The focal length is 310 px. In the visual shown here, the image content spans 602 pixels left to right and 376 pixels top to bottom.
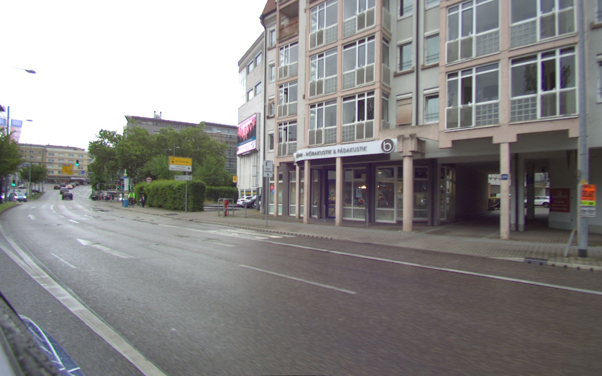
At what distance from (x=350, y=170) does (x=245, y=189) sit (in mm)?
35101

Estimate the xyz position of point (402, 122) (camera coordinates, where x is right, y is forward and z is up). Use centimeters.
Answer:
(529, 1566, 314)

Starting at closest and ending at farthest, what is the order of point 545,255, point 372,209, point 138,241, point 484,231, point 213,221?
point 545,255 < point 138,241 < point 484,231 < point 372,209 < point 213,221

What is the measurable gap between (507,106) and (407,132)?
12.6ft

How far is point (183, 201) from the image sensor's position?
2854cm

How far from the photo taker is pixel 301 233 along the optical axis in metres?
14.8

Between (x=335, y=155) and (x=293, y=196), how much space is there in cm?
783

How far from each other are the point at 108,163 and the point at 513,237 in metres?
72.2

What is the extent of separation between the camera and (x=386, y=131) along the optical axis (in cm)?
1528

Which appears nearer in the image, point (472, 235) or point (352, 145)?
point (472, 235)

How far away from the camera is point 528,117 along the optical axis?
1141 cm

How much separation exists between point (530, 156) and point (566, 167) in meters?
2.11

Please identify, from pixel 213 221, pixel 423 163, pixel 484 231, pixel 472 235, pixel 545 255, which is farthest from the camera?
pixel 213 221

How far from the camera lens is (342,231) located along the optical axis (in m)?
15.3

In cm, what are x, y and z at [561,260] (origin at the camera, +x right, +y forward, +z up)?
(703, 829, -191)

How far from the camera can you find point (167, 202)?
104 feet

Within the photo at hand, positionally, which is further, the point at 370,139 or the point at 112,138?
the point at 112,138

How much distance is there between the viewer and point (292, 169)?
929 inches

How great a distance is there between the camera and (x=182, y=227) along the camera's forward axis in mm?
18111

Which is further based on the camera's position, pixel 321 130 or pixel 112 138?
pixel 112 138

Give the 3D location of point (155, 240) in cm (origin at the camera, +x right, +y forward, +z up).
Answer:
(-538, 1201, -199)

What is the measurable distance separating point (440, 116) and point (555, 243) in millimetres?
7089

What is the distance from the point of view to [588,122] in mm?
10303
